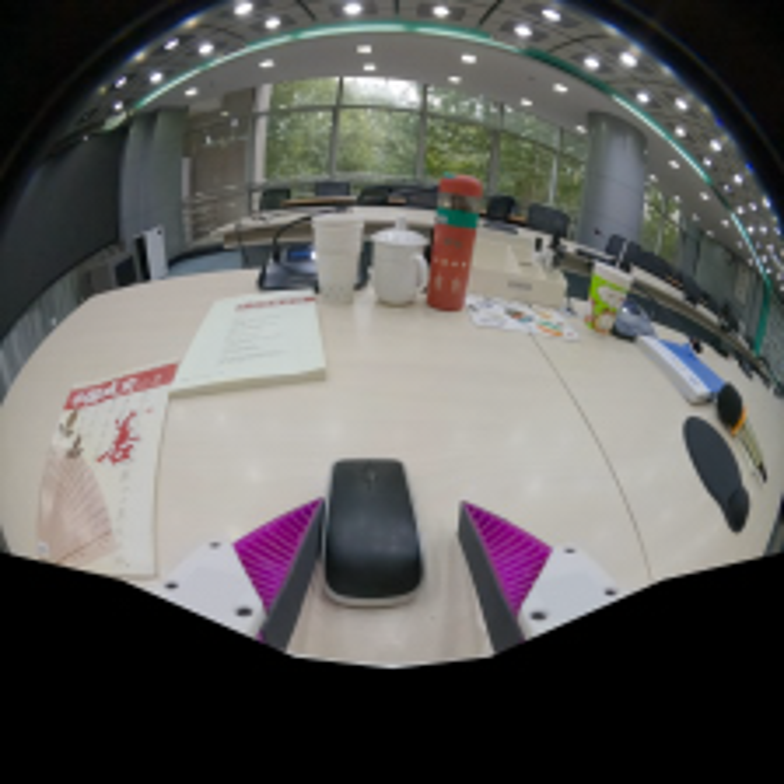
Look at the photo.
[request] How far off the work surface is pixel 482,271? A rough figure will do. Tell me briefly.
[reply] It's 5 cm up.
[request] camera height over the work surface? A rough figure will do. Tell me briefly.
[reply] It's 19 cm up.
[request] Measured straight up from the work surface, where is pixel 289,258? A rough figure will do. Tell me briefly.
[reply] Its height is 4 cm.
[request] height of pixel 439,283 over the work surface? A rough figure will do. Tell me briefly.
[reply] It's 5 cm up.
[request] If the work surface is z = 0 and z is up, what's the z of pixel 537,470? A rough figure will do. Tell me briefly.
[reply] Its height is 0 cm.
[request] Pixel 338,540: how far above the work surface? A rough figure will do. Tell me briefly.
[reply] It's 4 cm up.
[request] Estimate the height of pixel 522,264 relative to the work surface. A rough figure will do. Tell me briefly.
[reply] Its height is 7 cm.
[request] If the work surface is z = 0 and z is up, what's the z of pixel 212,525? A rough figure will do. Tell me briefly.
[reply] It's 0 cm up.
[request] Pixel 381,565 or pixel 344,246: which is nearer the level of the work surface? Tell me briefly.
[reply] Pixel 381,565 is lower.
